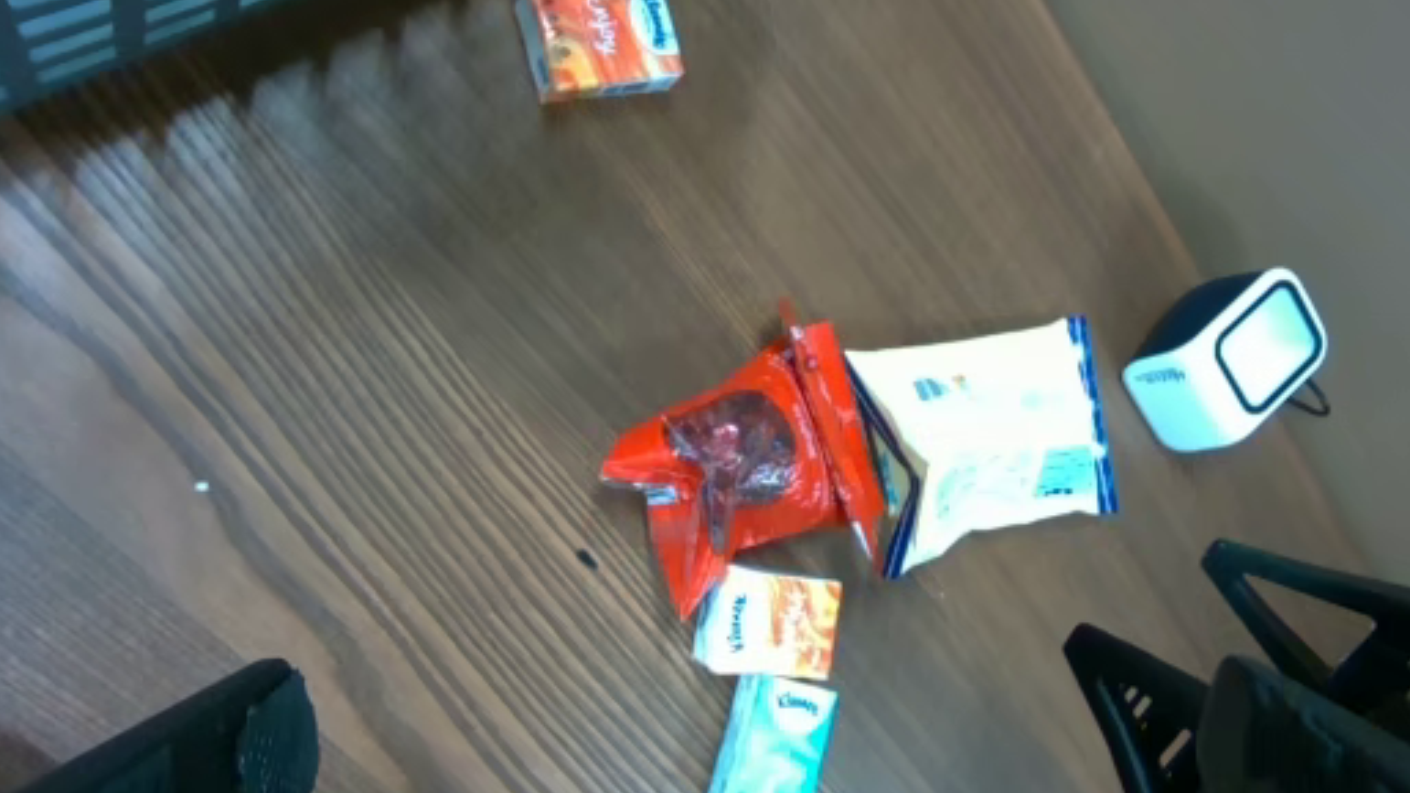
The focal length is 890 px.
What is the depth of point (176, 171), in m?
0.36
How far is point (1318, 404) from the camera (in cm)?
74.2
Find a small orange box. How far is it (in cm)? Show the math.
Location: (596, 23)
Edges: (525, 44), (672, 31)
Size in pixels = √((672 - 525)² + (44 - 31)²) = 148 px
Actual size ≈ 7.5 cm
Depth = focal length × actual size / size in pixels = 890 × 7.5 / 148 = 45.1 cm
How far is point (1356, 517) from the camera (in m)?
0.79
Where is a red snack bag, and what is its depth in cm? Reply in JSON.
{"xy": [747, 467], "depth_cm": 43.3}
